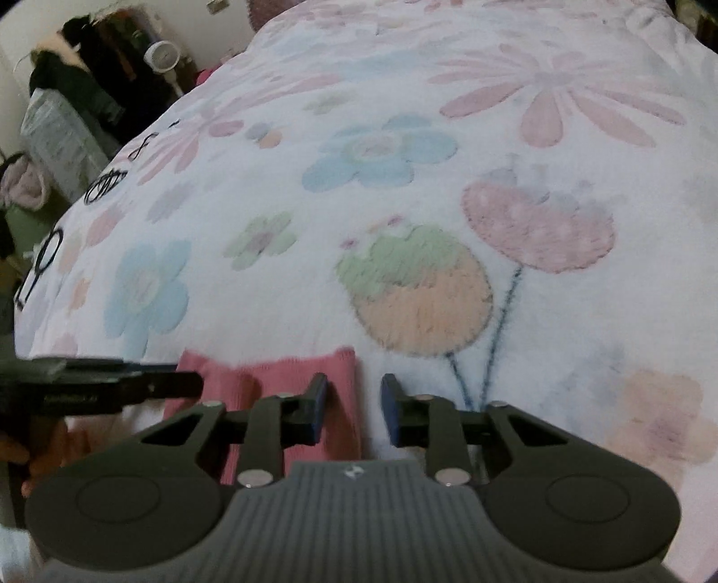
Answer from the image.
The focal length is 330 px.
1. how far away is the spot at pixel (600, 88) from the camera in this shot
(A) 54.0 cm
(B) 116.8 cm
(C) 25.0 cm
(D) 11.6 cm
C
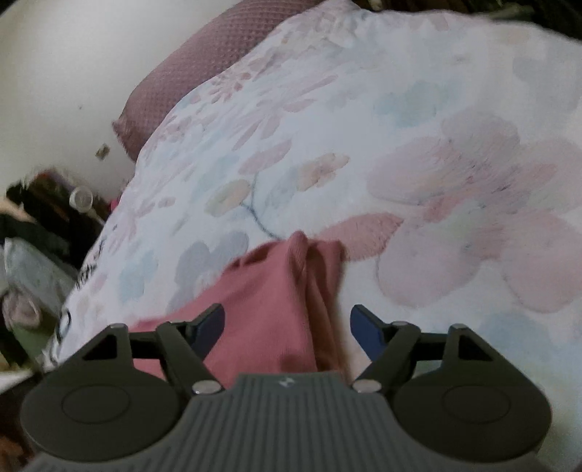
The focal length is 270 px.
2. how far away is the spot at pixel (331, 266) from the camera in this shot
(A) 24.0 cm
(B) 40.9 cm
A
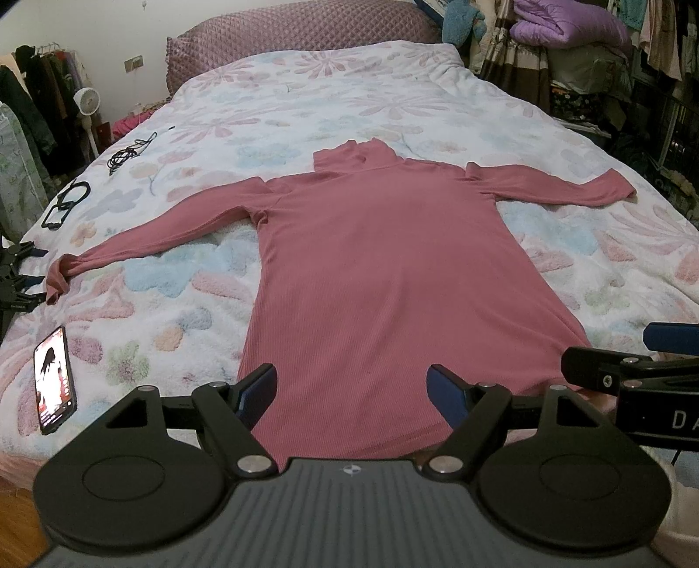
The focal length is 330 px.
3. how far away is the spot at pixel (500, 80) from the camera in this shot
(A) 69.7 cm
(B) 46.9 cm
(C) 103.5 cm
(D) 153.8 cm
D
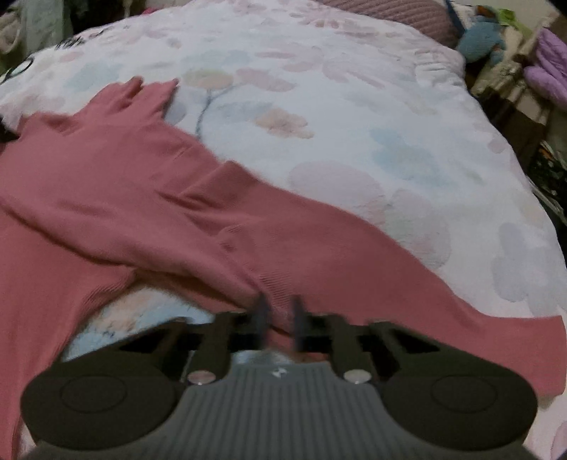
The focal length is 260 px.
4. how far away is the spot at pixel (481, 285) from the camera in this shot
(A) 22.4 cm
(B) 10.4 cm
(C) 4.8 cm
A
